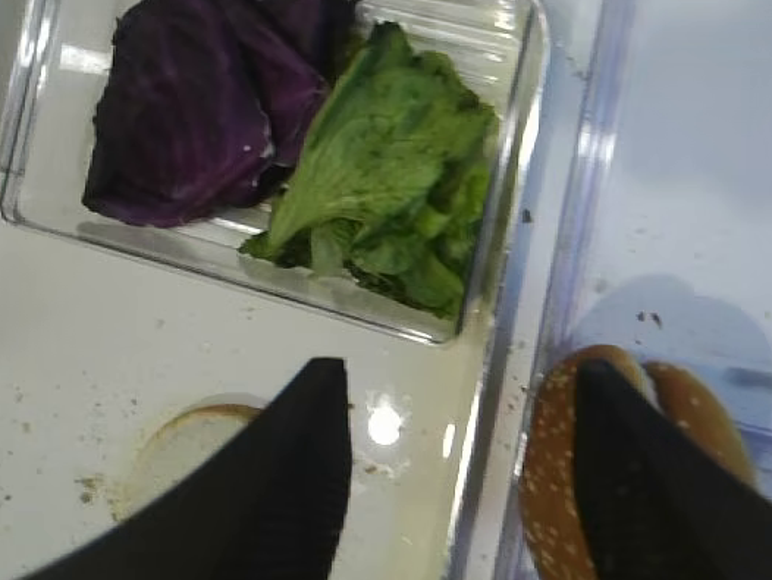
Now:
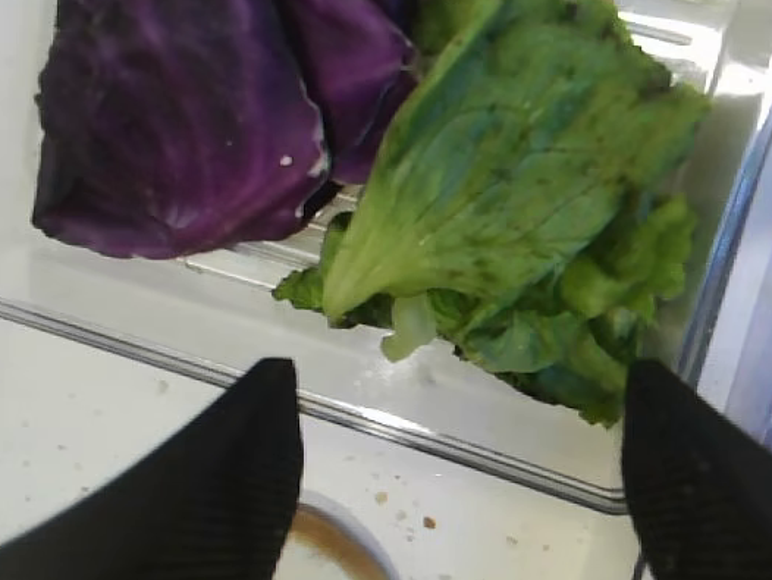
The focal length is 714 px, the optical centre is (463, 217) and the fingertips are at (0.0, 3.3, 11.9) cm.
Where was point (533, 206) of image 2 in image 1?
[394, 171]
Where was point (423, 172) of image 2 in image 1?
[330, 154]
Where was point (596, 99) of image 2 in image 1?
[433, 110]
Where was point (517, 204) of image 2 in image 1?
[385, 171]
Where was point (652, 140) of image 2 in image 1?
[464, 132]
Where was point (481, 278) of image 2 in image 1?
[362, 211]
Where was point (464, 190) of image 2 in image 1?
[354, 163]
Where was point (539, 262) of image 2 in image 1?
[396, 202]
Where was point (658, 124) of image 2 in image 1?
[468, 123]
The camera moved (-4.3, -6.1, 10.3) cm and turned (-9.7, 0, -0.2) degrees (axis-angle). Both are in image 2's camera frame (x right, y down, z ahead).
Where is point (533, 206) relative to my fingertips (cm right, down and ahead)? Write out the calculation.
Same point in image 1: (394, 171)
Lens distortion: small
Without the rotation = (394, 171) rotated by (9.7, 0, 0.2) degrees = (393, 47)
Disparity in y = 47 − 206 = -159 px
Pixels from centre = 47 − 217 = -170 px
Depth = (focal length × move down − pixels from centre × move ahead) ÷ disparity = (714 × (-6.1) − (-170) × 10.3) ÷ (-159) = (-4355.4 − (-1751)) ÷ (-159) = -2604.4 ÷ (-159) = 16.4 cm
Right of the camera = (x − centre x) × depth ÷ focal length = (533 − 463) × 16.4 ÷ 714 = 1.6 cm
Down from the camera = (y − centre y) × depth ÷ focal length = (206 − 217) × 16.4 ÷ 714 = -0.3 cm
Offset = (right, down, depth) − fingertips = (1.6, -0.3, 16.4) − (0.0, 3.3, 11.9) = (1.6, -3.6, 4.5) cm
Would the fingertips close on that exact spot? no
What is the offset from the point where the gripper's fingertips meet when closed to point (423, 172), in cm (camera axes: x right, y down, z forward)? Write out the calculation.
Same point in image 1: (330, 154)
Lens distortion: small
Without the rotation = (330, 154) rotated by (9.7, 0, 0.2) degrees = (326, 29)
Disparity in y = 29 − 172 = -143 px
Pixels from centre = 29 − 217 = -188 px
Depth = (focal length × move down − pixels from centre × move ahead) ÷ disparity = (714 × (-6.1) − (-188) × 10.3) ÷ (-143) = (-4355.4 − (-1936.4)) ÷ (-143) = -2419 ÷ (-143) = 16.9 cm
Right of the camera = (x − centre x) × depth ÷ focal length = (423 − 463) × 16.9 ÷ 714 = -0.9 cm
Down from the camera = (y − centre y) × depth ÷ focal length = (172 − 217) × 16.9 ÷ 714 = -1.1 cm
Offset = (right, down, depth) − fingertips = (-0.9, -1.1, 16.9) − (0.0, 3.3, 11.9) = (-0.9, -4.4, 5.0) cm
Would the fingertips close on that exact spot? no
